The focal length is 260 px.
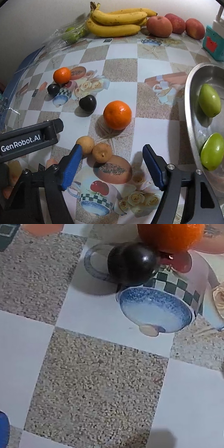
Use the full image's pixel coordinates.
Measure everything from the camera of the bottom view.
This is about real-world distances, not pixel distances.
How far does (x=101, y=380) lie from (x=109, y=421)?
0.90 inches

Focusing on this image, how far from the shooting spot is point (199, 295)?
0.494ft

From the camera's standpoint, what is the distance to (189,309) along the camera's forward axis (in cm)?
14.9

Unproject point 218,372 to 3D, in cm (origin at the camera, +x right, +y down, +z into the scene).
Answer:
(6.1, 2.1, 14.0)

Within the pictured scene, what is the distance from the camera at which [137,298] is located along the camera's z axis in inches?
5.93

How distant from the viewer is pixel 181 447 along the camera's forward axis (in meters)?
0.130

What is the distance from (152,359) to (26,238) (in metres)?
0.115

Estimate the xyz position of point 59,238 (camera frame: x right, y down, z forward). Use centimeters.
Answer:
(-3.5, -6.4, 16.0)

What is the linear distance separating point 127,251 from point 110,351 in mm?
55

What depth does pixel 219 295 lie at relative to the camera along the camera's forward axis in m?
0.150

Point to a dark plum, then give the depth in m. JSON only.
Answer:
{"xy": [133, 264], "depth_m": 0.131}

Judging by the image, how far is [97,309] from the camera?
0.489 ft

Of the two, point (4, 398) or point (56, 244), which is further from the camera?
point (56, 244)

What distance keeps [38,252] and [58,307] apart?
4.1 centimetres

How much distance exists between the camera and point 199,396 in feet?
0.449

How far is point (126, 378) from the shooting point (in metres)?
0.140
